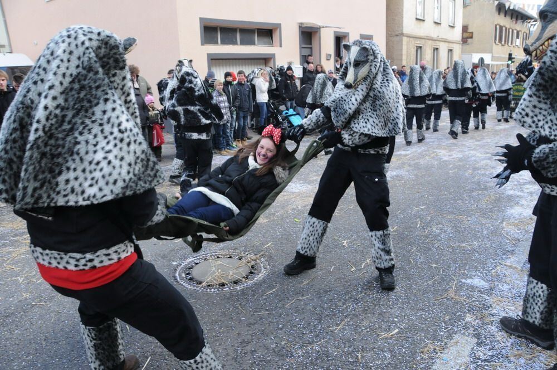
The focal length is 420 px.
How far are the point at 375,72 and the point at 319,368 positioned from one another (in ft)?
7.48

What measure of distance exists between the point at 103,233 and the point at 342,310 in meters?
2.07

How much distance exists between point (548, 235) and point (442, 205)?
3271 millimetres

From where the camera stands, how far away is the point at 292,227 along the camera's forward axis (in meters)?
5.14

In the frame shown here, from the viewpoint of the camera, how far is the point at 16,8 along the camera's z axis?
65.8 ft

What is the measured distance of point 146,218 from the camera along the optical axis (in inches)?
74.1

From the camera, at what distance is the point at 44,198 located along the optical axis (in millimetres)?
1621

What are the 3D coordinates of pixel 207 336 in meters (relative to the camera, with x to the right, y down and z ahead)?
(-0.51, 1.08, 3.02)

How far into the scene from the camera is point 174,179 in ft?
23.8

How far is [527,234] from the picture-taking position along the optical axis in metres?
4.69

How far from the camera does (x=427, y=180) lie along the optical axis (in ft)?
23.4

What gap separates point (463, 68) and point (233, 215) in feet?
31.9

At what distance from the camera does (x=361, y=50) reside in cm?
348

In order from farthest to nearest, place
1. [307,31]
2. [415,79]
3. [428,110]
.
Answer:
[307,31]
[428,110]
[415,79]

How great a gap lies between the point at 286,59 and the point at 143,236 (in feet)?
48.2

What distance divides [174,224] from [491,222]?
397 cm

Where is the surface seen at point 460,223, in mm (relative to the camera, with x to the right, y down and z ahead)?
(2194, 459, 5090)

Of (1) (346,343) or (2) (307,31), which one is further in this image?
(2) (307,31)

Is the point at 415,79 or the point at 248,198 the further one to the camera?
the point at 415,79

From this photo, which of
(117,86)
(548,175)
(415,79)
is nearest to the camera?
(117,86)

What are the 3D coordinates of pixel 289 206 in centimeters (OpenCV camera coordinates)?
(16, 30, 596)

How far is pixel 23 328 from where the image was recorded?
10.4ft

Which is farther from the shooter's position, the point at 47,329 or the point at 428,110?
the point at 428,110
